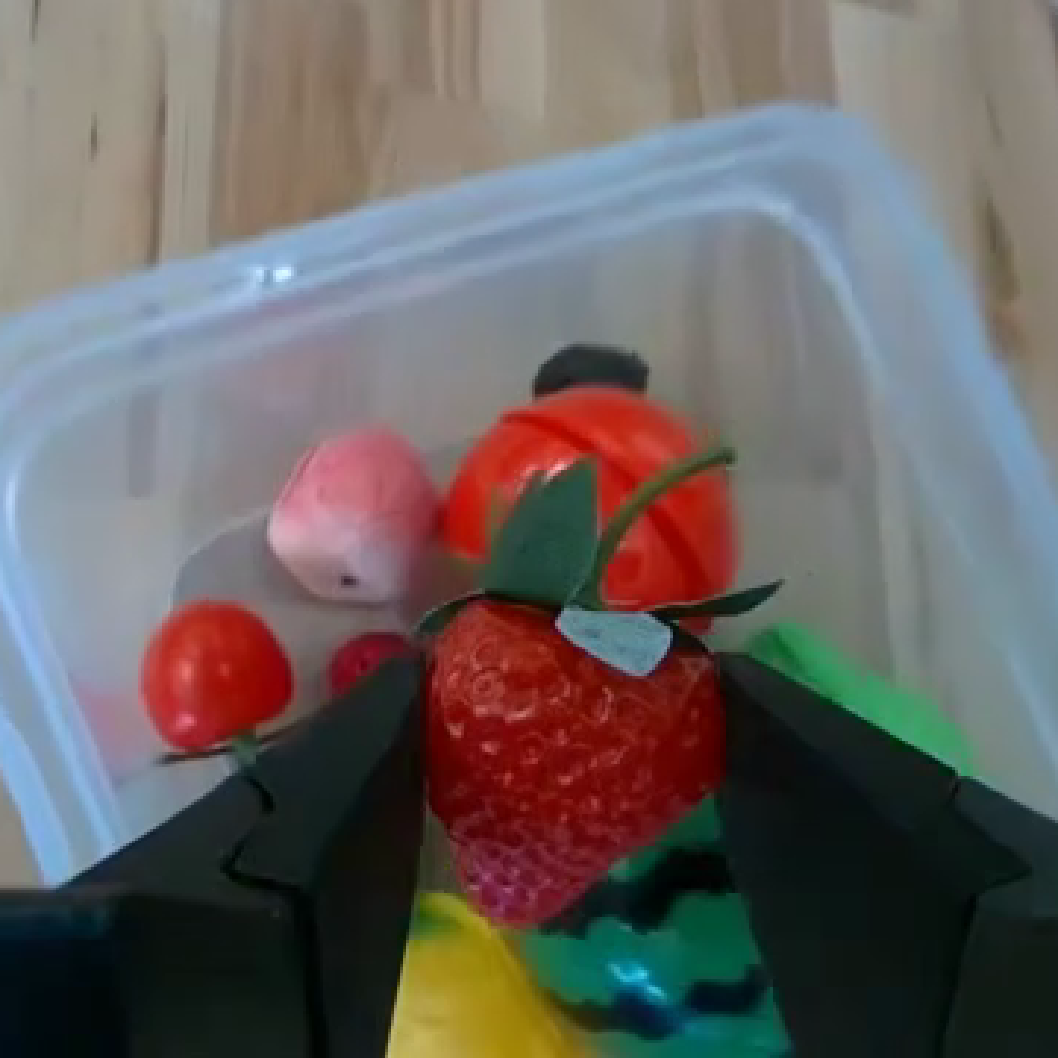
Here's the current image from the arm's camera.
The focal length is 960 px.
Q: Quick one: is the red tomato at (x=218, y=680) closer to the lens than the red toy strawberry at (x=571, y=703), or farther?
A: farther
Q: Relative to the tupperware, is the red tomato at (x=218, y=680) farther from or closer to the camera?
A: closer
Q: Estimate the width of the red tomato at (x=218, y=680): is it below 4.5 cm?
A: Yes.
Q: To get the red toy strawberry at (x=571, y=703) onto the tupperware, is the required image direction down or up?
A: up
Q: which way does the red toy strawberry at (x=571, y=703) need to move to get to the red tomato at (x=218, y=680)? left or right?
A: left
